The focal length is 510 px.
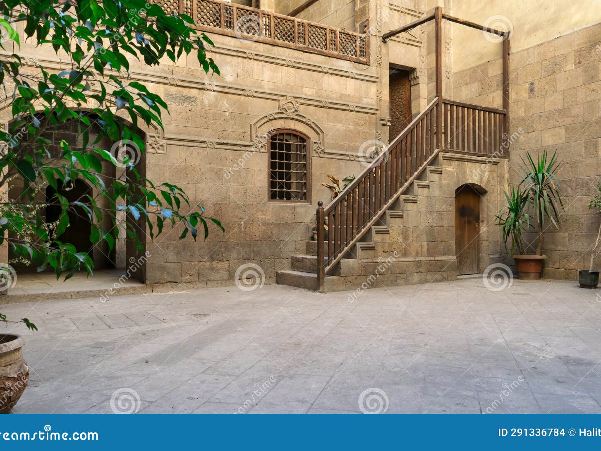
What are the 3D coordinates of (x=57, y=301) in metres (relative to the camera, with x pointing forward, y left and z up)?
(6.89, 3.27, -1.02)

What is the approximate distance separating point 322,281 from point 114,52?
19.0 ft

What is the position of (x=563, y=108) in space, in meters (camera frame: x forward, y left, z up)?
(8.48, -4.47, 1.98)

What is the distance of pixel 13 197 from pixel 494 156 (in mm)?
9125

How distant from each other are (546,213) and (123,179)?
7.43 m

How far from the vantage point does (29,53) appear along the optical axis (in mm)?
6933

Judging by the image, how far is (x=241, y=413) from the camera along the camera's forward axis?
264 cm

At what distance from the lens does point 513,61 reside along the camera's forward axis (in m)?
9.26

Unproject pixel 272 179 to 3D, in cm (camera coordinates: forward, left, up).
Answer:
(887, 48, 80)

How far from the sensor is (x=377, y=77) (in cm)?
992

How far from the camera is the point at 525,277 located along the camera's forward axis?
28.2 feet

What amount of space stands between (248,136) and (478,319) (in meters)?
4.93

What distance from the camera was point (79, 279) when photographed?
8539 mm

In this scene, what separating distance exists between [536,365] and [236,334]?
8.30 feet

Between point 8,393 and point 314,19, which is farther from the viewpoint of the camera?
point 314,19

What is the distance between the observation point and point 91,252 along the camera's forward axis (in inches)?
437

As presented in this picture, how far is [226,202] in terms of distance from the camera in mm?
8287

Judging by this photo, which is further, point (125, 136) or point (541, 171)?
point (541, 171)

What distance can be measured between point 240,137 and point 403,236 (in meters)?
3.14

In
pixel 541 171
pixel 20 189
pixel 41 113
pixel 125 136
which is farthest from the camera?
pixel 20 189

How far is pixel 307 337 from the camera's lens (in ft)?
14.7

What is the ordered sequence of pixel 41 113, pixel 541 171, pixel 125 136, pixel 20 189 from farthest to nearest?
pixel 20 189
pixel 541 171
pixel 41 113
pixel 125 136

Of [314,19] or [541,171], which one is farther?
[314,19]
